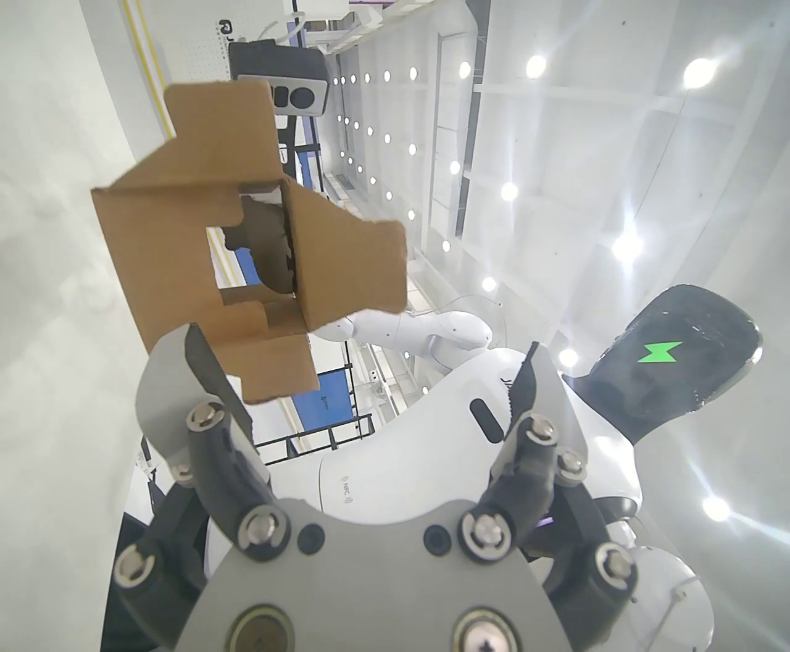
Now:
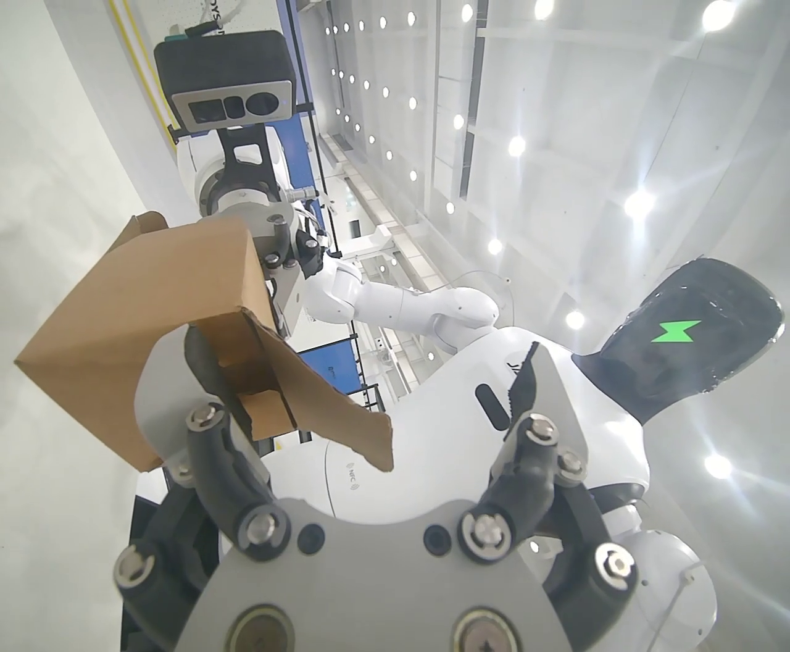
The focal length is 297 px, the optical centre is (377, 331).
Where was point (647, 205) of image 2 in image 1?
[635, 249]
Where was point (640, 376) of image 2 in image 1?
[628, 397]
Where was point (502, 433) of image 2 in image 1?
[497, 442]
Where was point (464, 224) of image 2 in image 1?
[459, 262]
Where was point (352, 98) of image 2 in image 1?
[355, 142]
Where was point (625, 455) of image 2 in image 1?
[617, 471]
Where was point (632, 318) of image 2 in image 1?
[619, 341]
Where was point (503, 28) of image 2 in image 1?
[498, 85]
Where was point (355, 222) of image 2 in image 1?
hidden
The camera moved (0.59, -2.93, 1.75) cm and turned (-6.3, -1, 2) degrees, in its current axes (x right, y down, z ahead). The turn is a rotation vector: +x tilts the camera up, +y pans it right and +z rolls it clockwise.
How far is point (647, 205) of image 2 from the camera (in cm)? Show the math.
Same point in image 1: (635, 249)
Lens distortion: too large to triangulate
Depth by eye ~ 307.8 cm
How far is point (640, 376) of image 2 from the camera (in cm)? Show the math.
Same point in image 1: (628, 397)
Lens distortion: too large to triangulate
Depth by eye ~ 43.1 cm
